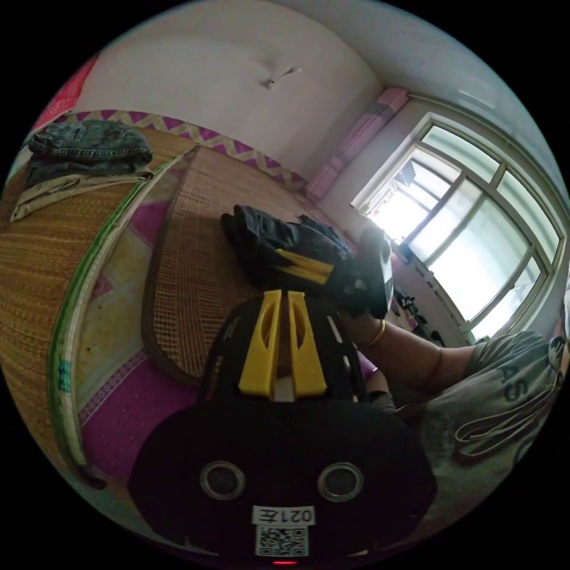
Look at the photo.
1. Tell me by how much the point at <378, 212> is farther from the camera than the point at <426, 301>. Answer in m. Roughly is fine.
0.7m.
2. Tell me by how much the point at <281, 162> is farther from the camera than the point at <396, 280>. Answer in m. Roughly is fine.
0.5m.
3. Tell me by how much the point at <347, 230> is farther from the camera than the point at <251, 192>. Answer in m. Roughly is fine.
1.1m.
